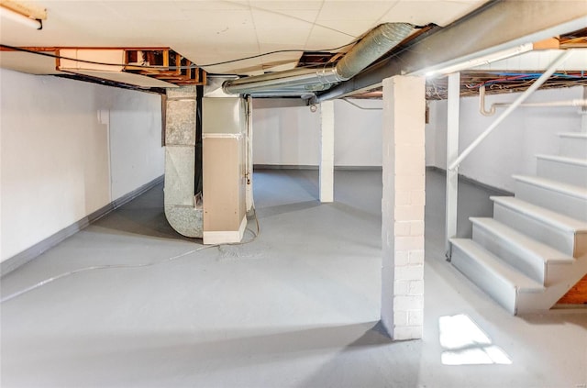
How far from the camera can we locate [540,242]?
337cm

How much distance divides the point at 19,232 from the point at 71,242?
81 cm

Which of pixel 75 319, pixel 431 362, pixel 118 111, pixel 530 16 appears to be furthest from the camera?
pixel 118 111

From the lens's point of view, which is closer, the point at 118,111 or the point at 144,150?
the point at 118,111

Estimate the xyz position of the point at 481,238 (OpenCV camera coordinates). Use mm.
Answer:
(1636, 390, 3926)

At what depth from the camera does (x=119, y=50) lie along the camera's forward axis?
2.96m

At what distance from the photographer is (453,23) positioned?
6.23 ft

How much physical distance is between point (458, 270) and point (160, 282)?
2.50m

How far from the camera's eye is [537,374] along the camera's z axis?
229cm

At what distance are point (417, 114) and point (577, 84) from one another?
11.9 ft

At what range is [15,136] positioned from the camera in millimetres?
3924

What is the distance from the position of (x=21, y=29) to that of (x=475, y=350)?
2940 mm

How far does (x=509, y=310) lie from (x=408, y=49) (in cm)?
186

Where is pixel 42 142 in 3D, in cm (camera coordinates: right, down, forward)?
(-245, -50, 442)

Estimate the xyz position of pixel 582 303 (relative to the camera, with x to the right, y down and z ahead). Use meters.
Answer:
(1.97, 0.74, 3.08)

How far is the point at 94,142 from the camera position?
573cm

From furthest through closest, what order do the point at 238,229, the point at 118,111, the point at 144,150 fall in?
the point at 144,150 → the point at 118,111 → the point at 238,229

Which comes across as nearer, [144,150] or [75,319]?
[75,319]

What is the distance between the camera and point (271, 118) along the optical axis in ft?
37.0

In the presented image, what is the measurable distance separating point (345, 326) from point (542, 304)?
1340 millimetres

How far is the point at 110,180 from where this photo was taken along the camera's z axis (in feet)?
20.8

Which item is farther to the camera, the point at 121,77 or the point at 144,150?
the point at 144,150

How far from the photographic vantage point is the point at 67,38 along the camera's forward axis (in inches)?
101
